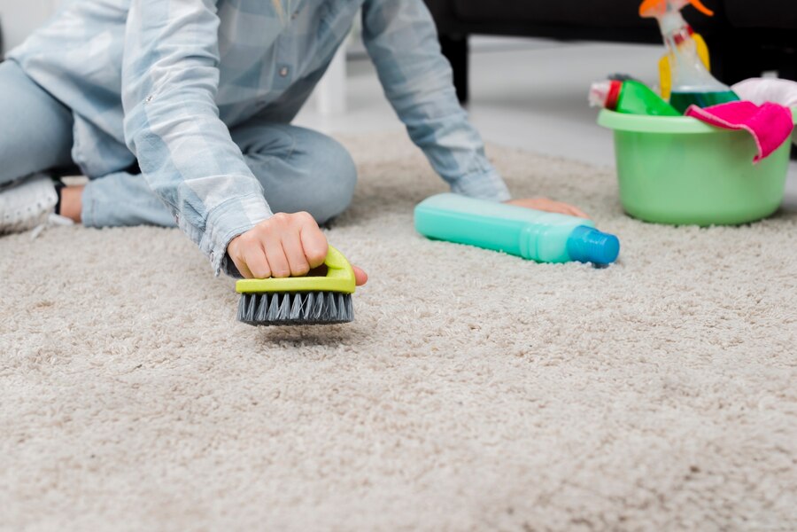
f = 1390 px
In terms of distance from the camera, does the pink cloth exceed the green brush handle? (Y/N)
Y
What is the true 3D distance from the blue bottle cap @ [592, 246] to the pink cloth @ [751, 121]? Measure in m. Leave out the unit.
0.28
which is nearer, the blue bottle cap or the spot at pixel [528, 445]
spot at pixel [528, 445]
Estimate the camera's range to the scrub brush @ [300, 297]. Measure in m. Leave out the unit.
1.38
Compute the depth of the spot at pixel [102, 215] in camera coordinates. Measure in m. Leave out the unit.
1.98
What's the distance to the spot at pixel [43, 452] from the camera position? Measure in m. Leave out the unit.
1.26
